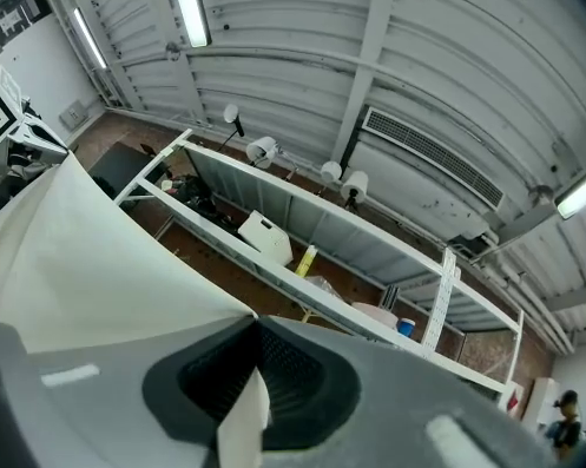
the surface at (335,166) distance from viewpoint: 1.08 metres
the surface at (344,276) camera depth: 1.44 metres
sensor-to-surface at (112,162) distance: 1.19 metres
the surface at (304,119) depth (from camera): 1.60 metres
